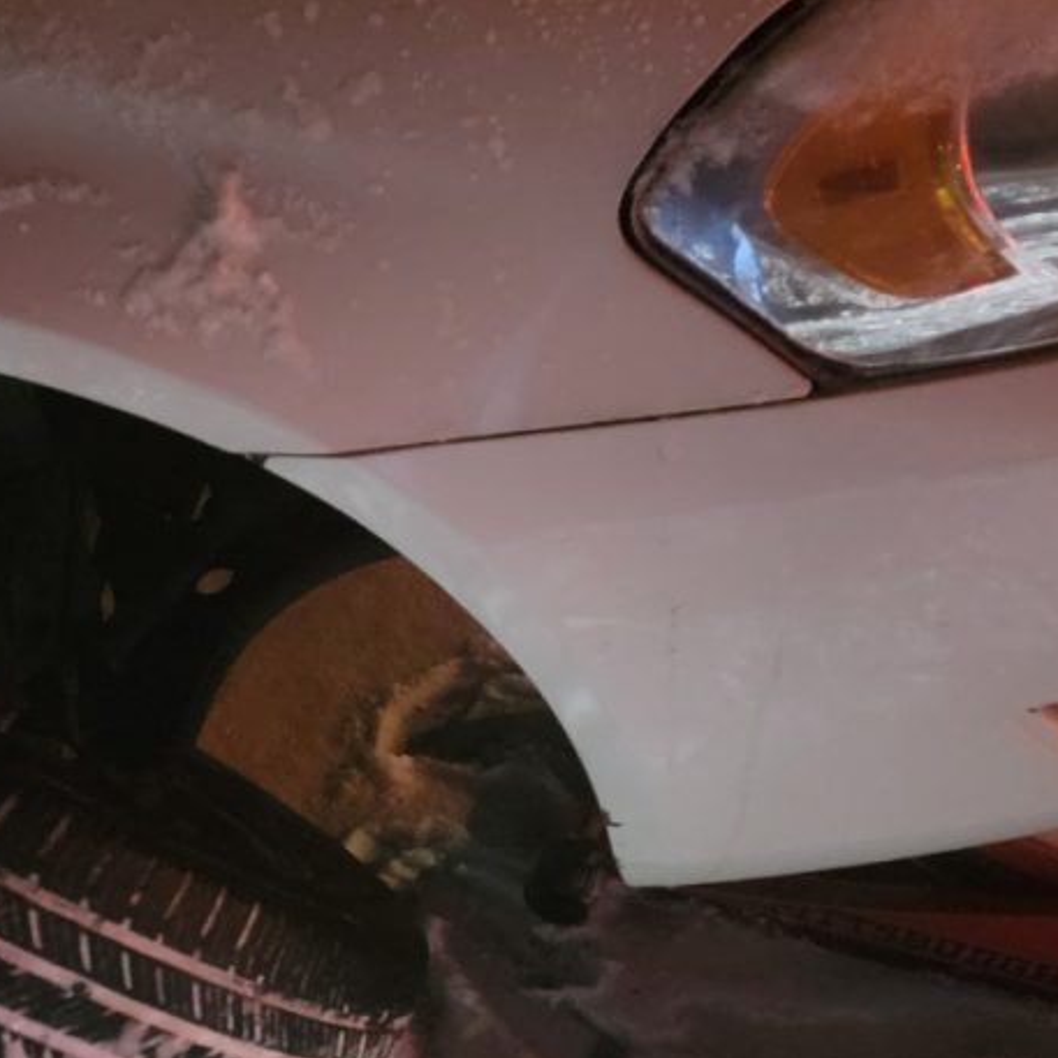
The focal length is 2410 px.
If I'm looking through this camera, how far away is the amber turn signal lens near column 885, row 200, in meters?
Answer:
That's 1.168 meters.
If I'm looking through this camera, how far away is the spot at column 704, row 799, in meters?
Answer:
That's 1.382 meters.
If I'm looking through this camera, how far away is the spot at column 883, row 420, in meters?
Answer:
That's 1.206 meters.
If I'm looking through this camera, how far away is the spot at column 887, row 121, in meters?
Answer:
That's 1.160 meters.
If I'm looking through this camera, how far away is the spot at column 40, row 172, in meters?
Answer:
That's 1.194 meters.
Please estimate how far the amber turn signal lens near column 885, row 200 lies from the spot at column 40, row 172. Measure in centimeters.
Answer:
~41.5 centimeters
